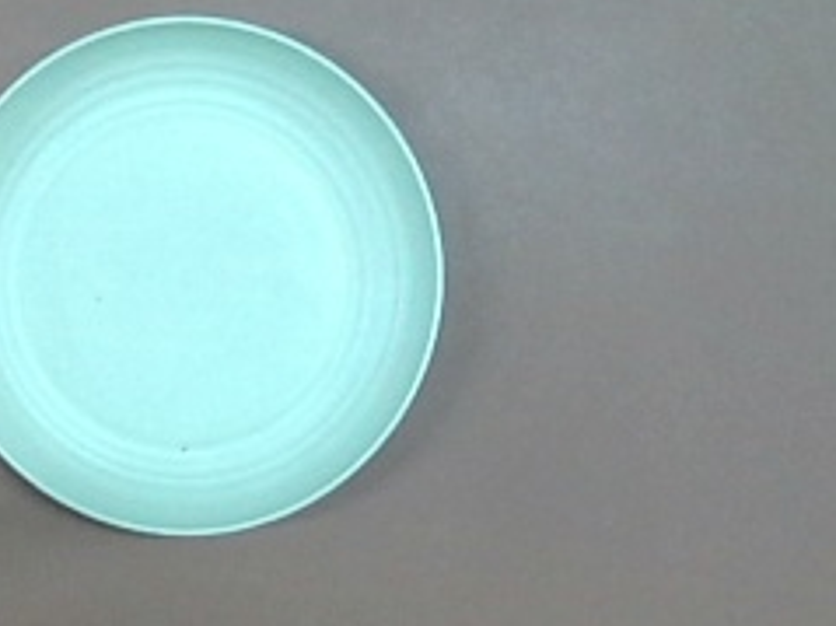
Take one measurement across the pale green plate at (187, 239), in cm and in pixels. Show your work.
Actual size ≈ 22.5 cm
Opposite edges: (187, 19), (187, 533)
Size in pixels = 533 - 19 = 514 px
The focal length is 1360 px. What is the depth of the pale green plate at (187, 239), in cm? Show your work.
Depth = focal length · actual size / size in pixels = 1360 · 22.5 / 514 = 59.5 cm
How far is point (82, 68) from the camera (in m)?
0.586
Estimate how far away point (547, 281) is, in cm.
61.6
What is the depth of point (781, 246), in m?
0.615
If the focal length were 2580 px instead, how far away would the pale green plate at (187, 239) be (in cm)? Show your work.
Depth = focal length · actual size / size in pixels = 2580 · 22.5 / 514 = 112.9 cm
